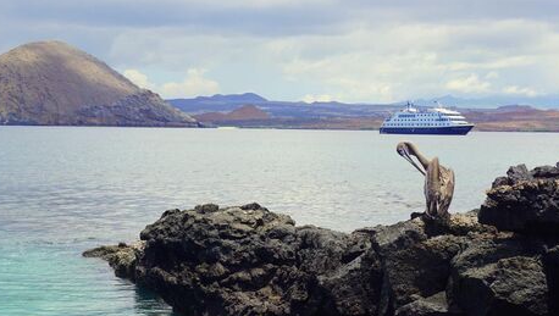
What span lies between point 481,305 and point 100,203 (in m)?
42.5

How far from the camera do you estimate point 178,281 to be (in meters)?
21.7

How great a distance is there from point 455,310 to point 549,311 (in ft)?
4.41

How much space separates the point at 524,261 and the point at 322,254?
525 cm

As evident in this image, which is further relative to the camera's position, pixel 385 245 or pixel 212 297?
pixel 212 297

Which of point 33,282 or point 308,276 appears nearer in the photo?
point 308,276

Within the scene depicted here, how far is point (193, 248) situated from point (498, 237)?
986cm

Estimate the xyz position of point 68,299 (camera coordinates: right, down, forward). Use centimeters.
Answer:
(-605, 407, 2440)

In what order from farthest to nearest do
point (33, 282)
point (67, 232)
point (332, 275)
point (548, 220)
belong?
point (67, 232) → point (33, 282) → point (332, 275) → point (548, 220)

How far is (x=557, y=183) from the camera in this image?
41.9 feet

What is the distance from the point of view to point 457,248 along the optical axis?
13.8 meters

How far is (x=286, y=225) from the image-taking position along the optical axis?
2068cm

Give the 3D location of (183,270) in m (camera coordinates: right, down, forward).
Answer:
(-2.45, 2.88, 21.76)

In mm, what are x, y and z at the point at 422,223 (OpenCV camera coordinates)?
(2529, 1162, 15001)

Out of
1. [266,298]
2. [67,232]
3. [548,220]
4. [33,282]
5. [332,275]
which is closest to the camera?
[548,220]

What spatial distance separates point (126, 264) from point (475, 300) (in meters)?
17.3

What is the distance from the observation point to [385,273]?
13.9 m

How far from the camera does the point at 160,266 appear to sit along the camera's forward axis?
23364 millimetres

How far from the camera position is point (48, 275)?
2797 centimetres

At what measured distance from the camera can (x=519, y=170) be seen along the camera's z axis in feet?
53.4

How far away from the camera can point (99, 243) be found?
35490mm

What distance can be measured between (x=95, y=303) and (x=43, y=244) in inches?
459
